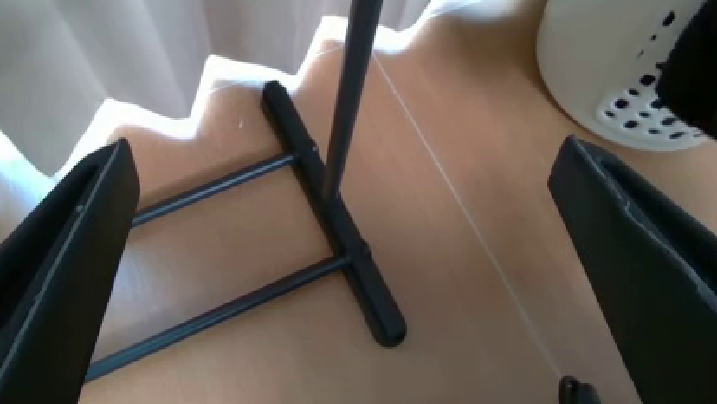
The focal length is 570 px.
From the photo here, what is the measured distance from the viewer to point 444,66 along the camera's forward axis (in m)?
0.91

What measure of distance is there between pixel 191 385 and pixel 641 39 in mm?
672

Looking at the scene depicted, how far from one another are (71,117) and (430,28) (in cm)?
56.7

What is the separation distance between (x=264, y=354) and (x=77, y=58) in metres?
0.43

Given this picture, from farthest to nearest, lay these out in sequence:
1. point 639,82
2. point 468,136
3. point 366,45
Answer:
point 468,136
point 639,82
point 366,45

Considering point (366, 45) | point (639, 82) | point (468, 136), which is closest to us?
point (366, 45)

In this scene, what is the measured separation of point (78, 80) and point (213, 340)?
14.39 inches

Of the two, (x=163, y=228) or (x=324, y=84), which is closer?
(x=163, y=228)

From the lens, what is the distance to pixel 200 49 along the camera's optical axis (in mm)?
751

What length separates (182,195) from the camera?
2.487 ft

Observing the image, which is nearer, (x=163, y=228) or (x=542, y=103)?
(x=163, y=228)

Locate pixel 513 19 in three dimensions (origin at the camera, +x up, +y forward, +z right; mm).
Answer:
(302, 955, 255)

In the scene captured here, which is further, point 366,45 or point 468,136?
point 468,136

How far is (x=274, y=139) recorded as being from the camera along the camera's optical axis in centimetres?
82.1

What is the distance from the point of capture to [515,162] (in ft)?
2.81

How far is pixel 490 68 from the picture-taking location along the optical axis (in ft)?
3.01

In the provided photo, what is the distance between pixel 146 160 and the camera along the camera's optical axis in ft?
2.59

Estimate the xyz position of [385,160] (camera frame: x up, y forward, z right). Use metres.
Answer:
(0.061, 0.834, 0.037)

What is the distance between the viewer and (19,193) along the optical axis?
0.74 m

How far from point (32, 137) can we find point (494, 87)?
0.66 m

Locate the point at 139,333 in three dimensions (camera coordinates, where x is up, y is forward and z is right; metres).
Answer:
(-0.166, 0.700, -0.277)

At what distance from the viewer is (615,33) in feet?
2.33

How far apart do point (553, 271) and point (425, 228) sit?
182 millimetres
